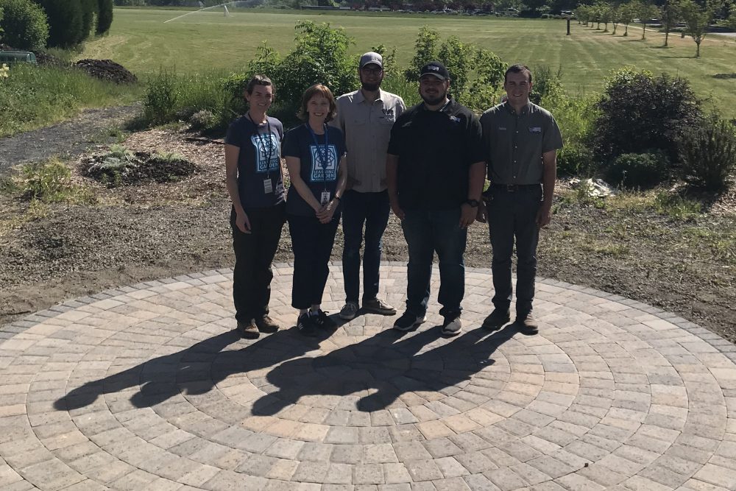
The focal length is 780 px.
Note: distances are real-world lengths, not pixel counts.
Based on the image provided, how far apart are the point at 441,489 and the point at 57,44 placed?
36746mm

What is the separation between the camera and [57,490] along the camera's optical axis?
3.86m

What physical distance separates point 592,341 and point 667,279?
1965 millimetres

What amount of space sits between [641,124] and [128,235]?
26.5 feet

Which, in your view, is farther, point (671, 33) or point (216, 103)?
point (671, 33)

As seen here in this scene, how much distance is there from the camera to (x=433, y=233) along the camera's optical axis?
581 cm

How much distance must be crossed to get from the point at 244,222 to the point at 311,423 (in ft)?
5.35

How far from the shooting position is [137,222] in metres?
9.13

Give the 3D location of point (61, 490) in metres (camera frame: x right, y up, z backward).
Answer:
(-1.52, -1.21, -3.86)

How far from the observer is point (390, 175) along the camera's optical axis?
18.8 feet

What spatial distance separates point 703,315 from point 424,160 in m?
2.81

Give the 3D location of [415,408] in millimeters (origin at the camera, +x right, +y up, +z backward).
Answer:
(289, -989, -4734)

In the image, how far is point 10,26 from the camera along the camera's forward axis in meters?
30.7

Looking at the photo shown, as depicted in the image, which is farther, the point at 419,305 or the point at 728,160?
the point at 728,160

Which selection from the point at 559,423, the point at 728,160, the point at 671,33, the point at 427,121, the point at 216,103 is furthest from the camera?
the point at 671,33

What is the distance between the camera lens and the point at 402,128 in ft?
18.2

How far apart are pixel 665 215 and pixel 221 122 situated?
837 cm

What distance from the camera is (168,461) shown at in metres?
4.13

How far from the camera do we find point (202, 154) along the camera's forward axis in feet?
42.5

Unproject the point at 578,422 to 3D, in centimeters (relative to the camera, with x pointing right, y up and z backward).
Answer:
(124, -104, -457)

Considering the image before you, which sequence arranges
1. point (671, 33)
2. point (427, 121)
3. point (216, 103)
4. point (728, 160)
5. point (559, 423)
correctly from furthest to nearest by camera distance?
point (671, 33), point (216, 103), point (728, 160), point (427, 121), point (559, 423)

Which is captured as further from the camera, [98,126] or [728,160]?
[98,126]

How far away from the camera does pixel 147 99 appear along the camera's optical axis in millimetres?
16734
